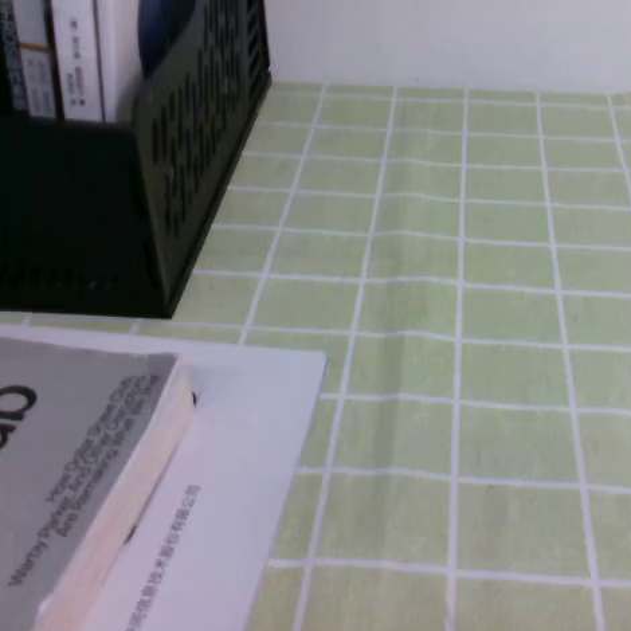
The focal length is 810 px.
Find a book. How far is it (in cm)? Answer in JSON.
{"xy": [94, 422], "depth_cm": 27.4}
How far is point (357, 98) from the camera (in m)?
0.571
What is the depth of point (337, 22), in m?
0.566
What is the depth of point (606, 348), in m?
0.378
